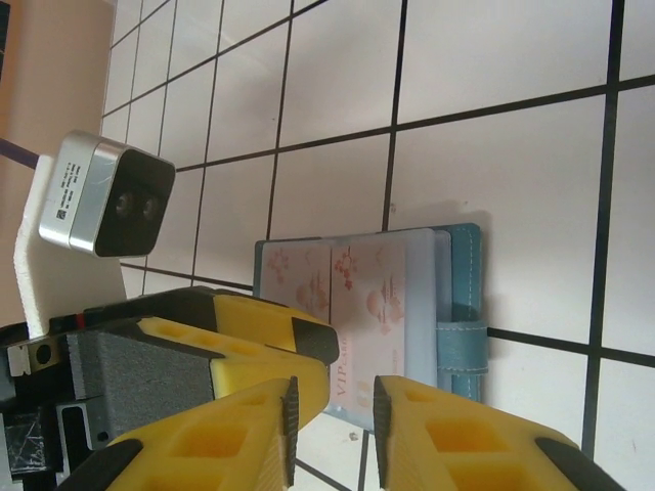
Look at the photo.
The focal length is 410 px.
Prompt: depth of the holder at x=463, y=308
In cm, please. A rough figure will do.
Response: 17 centimeters.

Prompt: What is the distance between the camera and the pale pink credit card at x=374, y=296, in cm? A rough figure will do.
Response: 20 centimeters.

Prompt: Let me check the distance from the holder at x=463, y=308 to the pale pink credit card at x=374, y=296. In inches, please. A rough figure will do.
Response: 2 inches.

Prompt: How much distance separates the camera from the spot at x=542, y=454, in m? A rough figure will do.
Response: 0.06 meters.

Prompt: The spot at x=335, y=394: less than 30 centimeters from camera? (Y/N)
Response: Y.

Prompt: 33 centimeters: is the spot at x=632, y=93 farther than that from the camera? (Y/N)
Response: N.

